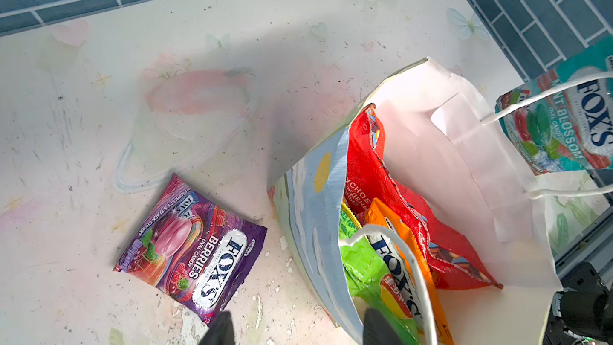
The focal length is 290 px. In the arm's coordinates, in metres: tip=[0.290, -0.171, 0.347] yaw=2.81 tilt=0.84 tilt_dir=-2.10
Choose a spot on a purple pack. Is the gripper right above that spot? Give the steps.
Purple pack: at (195, 247)
Going straight down, the gripper lands at: (243, 283)
Error right in the image ≈ -0.064 m
Error up in the image ≈ 0.042 m
Image right, in the arm's axes = (cos(yaw), sin(yaw)) = (cos(2.81), sin(2.81)) = (-0.946, 0.326)
Image up, in the arm's axes = (-sin(yaw), cos(yaw)) = (-0.326, -0.946)
Move = error right * image right + error up * image up = -0.064 * (-0.946, 0.326) + 0.042 * (-0.326, -0.946) = (0.047, -0.061) m
New position = tip + move = (0.290, -0.171) + (0.047, -0.061) = (0.337, -0.232) m
Length of the move = sqrt(0.047^2 + (-0.061)^2) = 0.077 m
Lined up (within 0.02 m)? 0.077 >= 0.02, so no
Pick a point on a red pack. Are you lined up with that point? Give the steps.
Red pack: at (457, 267)
Going straight down, the gripper lands at: (243, 283)
Error right in the image ≈ 0.182 m
Error up in the image ≈ 0.016 m
Image right, in the arm's axes = (cos(yaw), sin(yaw)) = (cos(2.81), sin(2.81)) = (-0.946, 0.326)
Image up, in the arm's axes = (-sin(yaw), cos(yaw)) = (-0.326, -0.946)
Move = error right * image right + error up * image up = 0.182 * (-0.946, 0.326) + 0.016 * (-0.326, -0.946) = (-0.177, 0.044) m
New position = tip + move = (0.290, -0.171) + (-0.177, 0.044) = (0.113, -0.127) m
Length of the move = sqrt((-0.177)^2 + 0.044^2) = 0.182 m
Lined up (within 0.02 m)? 0.182 >= 0.02, so no
